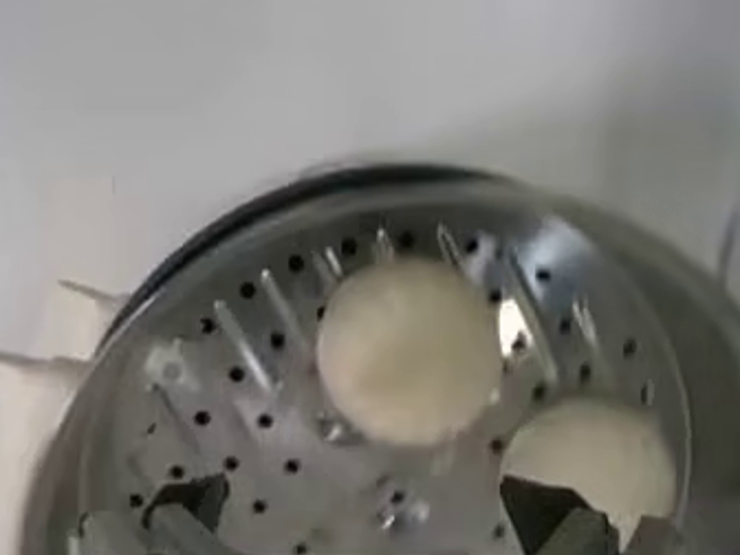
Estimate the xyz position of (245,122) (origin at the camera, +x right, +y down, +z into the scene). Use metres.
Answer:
(-0.074, -0.090, 0.425)

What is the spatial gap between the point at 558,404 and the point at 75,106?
0.306 m

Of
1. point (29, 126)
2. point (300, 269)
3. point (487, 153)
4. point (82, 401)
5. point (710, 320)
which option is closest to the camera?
point (82, 401)

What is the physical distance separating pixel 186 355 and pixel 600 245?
0.584ft

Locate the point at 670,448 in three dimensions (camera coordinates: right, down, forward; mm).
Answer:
(141, 81, 342)

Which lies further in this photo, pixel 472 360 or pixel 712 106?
pixel 712 106

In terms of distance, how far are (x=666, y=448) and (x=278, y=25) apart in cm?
30.1

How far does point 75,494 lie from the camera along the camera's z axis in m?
0.284

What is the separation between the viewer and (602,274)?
1.035 ft

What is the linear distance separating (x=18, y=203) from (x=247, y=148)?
13.7cm

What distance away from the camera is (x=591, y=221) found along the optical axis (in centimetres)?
24.4

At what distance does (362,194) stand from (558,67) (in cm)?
23.7

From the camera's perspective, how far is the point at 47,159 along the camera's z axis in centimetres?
40.9

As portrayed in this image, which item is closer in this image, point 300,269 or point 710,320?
point 710,320

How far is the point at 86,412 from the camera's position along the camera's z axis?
25.0 centimetres

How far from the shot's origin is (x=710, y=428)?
32.0 cm

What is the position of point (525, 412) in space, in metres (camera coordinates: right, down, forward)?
(0.070, 0.062, 0.330)

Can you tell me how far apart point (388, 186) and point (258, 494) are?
0.151 metres

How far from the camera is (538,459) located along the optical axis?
0.308 meters

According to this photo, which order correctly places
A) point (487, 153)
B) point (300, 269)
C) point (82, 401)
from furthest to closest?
point (487, 153)
point (300, 269)
point (82, 401)

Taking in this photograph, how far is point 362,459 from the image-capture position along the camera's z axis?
32.2cm

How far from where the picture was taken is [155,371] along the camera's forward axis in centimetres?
30.1
